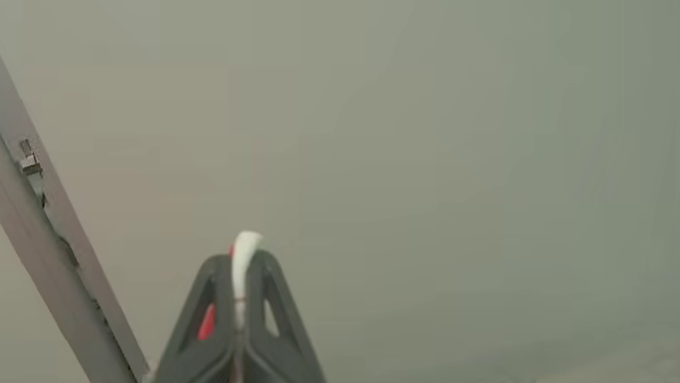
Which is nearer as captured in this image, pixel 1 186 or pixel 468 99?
pixel 1 186

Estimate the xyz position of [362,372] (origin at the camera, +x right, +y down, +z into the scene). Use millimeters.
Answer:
(23, 188, 557)

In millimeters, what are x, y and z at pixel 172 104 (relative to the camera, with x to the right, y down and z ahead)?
(-134, -71, 416)

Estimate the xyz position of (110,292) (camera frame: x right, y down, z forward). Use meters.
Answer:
(-0.210, 0.093, 0.458)

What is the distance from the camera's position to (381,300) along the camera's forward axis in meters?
0.53

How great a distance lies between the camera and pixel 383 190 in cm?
49.0

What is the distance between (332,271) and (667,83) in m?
0.33

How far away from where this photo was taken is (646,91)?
0.52 m

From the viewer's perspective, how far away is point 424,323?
0.55 m

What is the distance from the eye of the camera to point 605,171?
21.22 inches

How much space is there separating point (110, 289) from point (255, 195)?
161 mm

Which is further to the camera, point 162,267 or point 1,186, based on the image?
point 162,267

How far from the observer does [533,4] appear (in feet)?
1.53

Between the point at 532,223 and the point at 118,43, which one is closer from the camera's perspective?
the point at 118,43

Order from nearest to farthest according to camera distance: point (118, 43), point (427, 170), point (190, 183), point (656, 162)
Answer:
1. point (118, 43)
2. point (190, 183)
3. point (427, 170)
4. point (656, 162)

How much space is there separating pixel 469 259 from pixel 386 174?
0.413ft

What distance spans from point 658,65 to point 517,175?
14.3cm

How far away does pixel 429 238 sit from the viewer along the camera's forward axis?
519mm

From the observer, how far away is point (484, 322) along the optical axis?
57.0 cm

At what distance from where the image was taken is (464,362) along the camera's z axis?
22.96 inches

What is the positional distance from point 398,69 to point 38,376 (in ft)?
1.45

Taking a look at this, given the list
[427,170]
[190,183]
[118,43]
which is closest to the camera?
[118,43]

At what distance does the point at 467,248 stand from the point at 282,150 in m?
0.20
